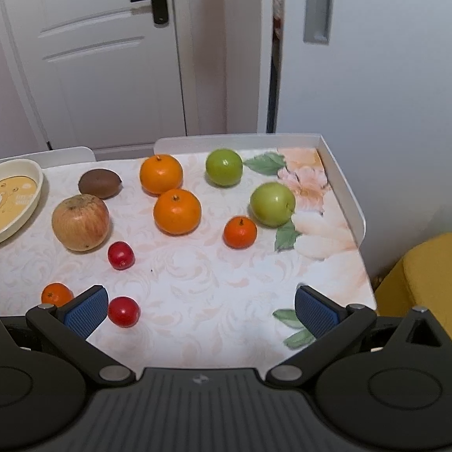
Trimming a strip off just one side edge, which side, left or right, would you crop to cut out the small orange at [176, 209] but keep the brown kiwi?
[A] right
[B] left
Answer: A
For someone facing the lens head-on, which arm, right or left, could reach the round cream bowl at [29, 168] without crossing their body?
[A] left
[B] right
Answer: B
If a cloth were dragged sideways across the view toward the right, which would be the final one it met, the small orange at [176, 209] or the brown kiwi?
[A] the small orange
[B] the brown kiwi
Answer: A
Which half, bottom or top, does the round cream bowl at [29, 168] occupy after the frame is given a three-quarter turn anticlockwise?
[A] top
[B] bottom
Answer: A
